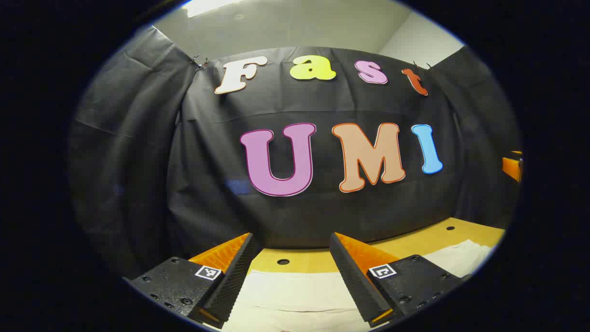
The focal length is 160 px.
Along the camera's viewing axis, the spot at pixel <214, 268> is 2.7in out.
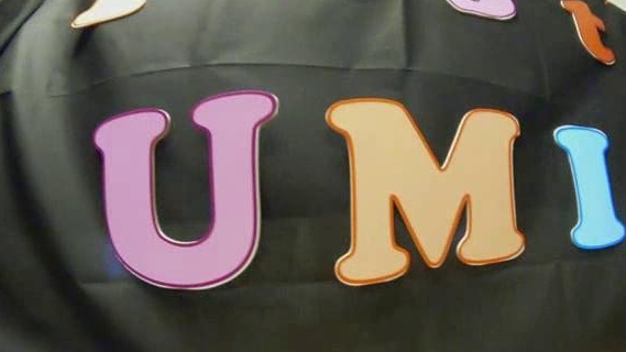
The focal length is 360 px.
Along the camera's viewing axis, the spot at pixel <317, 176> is 20.0in out.
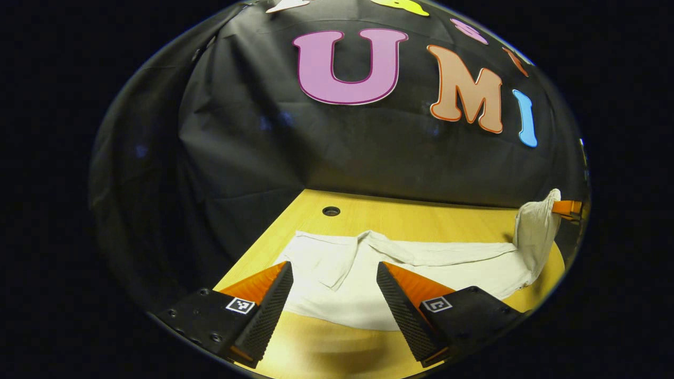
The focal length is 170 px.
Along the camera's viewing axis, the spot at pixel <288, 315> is 6.8in out.
